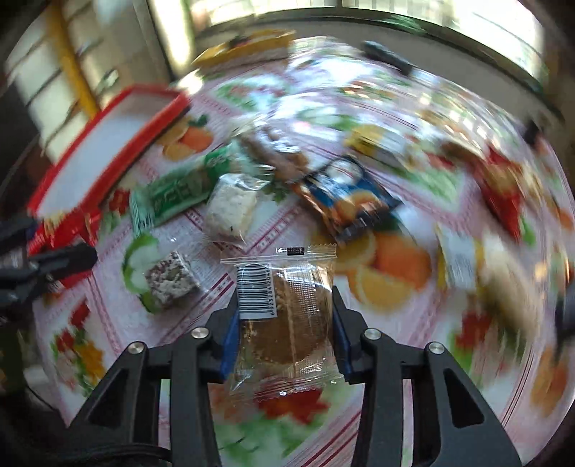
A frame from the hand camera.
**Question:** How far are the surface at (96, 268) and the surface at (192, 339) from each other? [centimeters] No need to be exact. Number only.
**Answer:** 17

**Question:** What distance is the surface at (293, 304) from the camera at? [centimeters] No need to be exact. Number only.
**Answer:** 10

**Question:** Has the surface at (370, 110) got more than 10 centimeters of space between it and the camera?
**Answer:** Yes.

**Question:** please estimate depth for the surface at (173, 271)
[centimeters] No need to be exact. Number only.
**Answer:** 13

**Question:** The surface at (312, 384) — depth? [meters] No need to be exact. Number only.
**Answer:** 0.09

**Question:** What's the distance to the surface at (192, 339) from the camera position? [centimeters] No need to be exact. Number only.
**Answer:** 7

